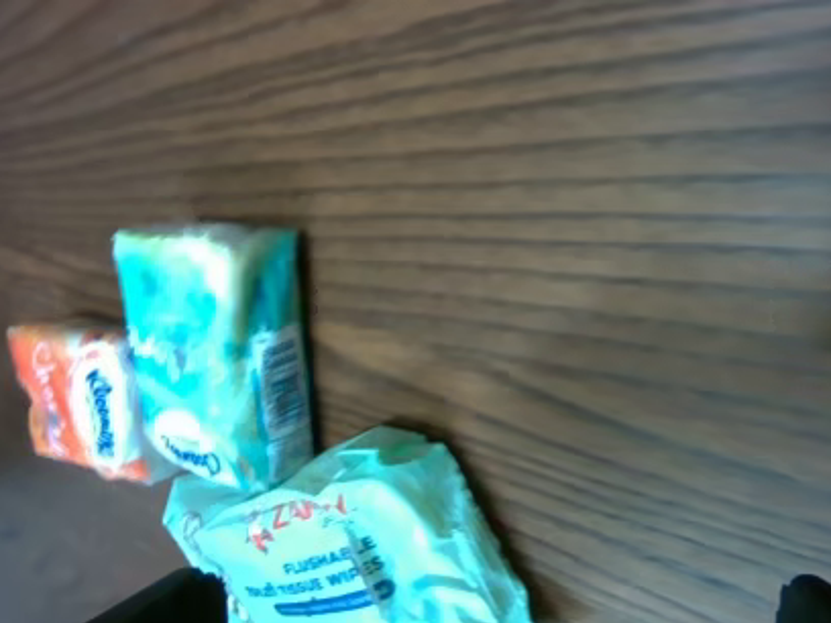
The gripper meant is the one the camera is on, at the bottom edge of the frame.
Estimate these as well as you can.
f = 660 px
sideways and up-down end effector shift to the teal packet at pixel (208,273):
0.077 m to the left, then 0.021 m up
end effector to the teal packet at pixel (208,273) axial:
0.093 m
